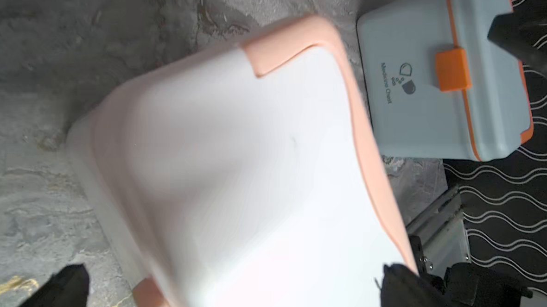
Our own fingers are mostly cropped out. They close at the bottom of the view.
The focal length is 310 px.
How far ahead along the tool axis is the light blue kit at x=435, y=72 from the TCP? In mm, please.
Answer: 309 millimeters.
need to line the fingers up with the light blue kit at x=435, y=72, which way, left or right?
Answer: Right.
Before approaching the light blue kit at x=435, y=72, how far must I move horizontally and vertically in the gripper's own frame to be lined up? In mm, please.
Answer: Right by 251 millimeters; down by 50 millimeters.
